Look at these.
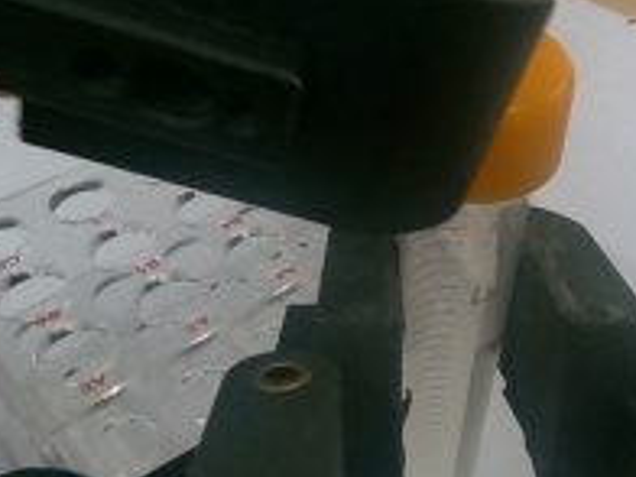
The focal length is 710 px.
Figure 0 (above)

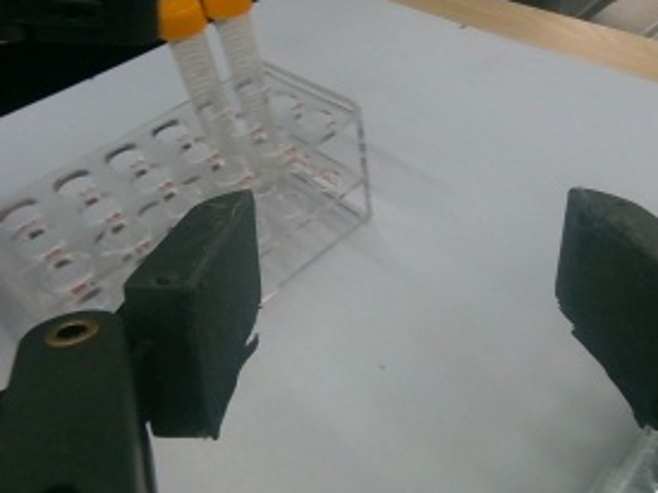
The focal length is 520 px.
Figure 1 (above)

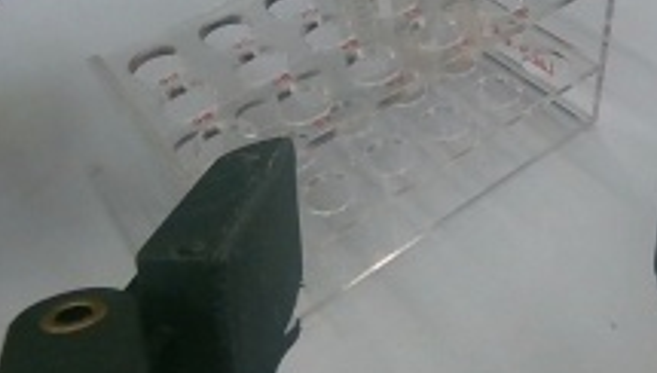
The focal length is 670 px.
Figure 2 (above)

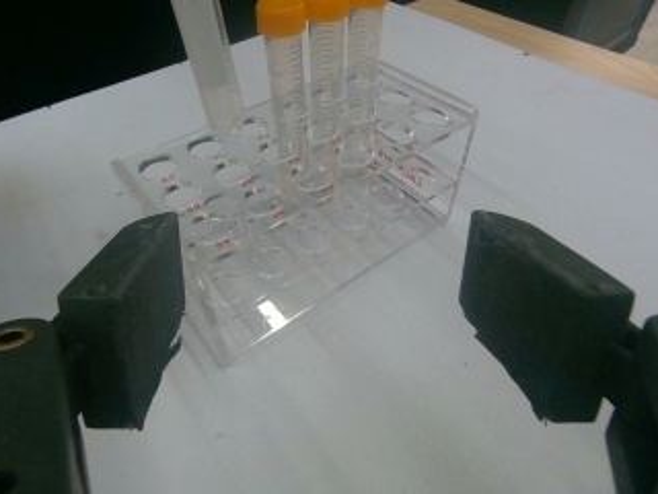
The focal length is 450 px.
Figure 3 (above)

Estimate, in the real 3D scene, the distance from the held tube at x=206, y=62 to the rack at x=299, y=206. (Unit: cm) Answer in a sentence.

A string stretched from the held tube at x=206, y=62 to the rack at x=299, y=206 would measure 6.2 cm.

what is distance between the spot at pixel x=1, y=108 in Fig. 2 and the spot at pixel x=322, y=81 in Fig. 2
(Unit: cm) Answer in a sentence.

The direct distance between the spot at pixel x=1, y=108 in Fig. 2 and the spot at pixel x=322, y=81 in Fig. 2 works out to 20.7 cm.

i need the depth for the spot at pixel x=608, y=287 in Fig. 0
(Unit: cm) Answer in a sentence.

The camera sees the spot at pixel x=608, y=287 in Fig. 0 at a depth of 7.8 cm.

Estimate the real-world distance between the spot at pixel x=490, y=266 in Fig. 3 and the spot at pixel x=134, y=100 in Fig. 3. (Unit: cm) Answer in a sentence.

The vector from the spot at pixel x=490, y=266 in Fig. 3 to the spot at pixel x=134, y=100 in Fig. 3 has a length of 36.3 cm.

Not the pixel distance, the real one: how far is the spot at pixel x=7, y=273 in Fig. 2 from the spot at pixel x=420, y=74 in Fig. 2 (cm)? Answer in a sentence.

The distance from the spot at pixel x=7, y=273 in Fig. 2 to the spot at pixel x=420, y=74 in Fig. 2 is 17.4 cm.

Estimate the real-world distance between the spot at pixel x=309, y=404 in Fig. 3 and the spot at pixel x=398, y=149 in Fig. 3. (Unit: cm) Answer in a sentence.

The distance from the spot at pixel x=309, y=404 in Fig. 3 to the spot at pixel x=398, y=149 in Fig. 3 is 11.9 cm.

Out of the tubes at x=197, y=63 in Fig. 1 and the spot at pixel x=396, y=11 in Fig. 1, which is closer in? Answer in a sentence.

When the tubes at x=197, y=63 in Fig. 1 and the spot at pixel x=396, y=11 in Fig. 1 are compared by distance to the camera, the closer is the tubes at x=197, y=63 in Fig. 1.

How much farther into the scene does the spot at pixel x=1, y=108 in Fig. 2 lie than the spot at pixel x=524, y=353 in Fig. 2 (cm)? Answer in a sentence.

The camera's distance to the spot at pixel x=1, y=108 in Fig. 2 is greater than its distance to the spot at pixel x=524, y=353 in Fig. 2 by 14.2 cm.

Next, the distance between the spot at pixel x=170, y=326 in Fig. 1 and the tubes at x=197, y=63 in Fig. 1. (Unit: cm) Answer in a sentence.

As the crow flies, the spot at pixel x=170, y=326 in Fig. 1 to the tubes at x=197, y=63 in Fig. 1 is 19.6 cm.

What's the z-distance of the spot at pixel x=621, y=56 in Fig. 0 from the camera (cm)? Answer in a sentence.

From where the picture was taken, the spot at pixel x=621, y=56 in Fig. 0 is about 36.9 cm away.

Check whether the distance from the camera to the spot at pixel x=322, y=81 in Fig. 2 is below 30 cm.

yes

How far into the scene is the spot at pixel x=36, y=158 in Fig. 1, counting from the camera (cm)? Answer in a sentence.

The spot at pixel x=36, y=158 in Fig. 1 lies at roughly 37.6 cm from the camera.

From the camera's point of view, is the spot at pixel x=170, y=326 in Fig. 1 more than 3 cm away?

yes

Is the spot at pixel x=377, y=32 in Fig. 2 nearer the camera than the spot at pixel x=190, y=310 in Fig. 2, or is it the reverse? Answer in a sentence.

The spot at pixel x=377, y=32 in Fig. 2 and the spot at pixel x=190, y=310 in Fig. 2 differ in depth, and the closer of them is the spot at pixel x=190, y=310 in Fig. 2.

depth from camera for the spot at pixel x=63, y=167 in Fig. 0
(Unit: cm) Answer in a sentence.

Relative to the camera, the spot at pixel x=63, y=167 in Fig. 0 sits at a depth of 33.6 cm.

